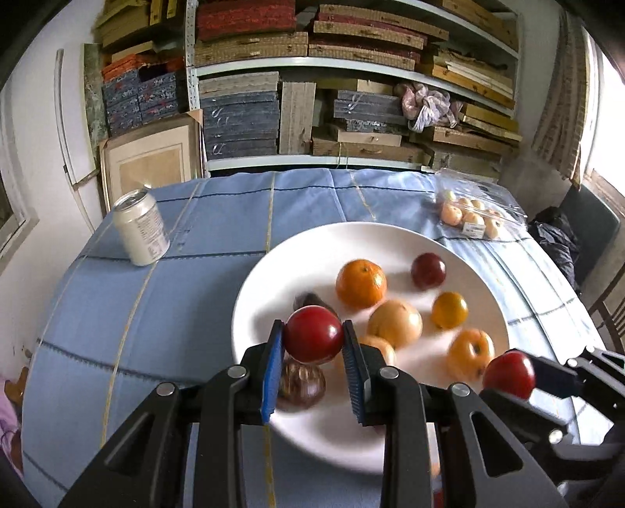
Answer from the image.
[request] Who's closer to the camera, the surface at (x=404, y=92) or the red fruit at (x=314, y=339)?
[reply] red fruit at (x=314, y=339)
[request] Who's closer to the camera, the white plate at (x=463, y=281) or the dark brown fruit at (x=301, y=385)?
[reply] dark brown fruit
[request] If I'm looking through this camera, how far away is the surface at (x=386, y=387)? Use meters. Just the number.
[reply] 0.072
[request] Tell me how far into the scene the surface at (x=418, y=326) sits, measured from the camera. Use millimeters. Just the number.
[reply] 174
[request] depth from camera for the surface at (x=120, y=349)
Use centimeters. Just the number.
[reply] 17.5
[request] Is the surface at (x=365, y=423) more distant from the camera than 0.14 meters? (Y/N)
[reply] N
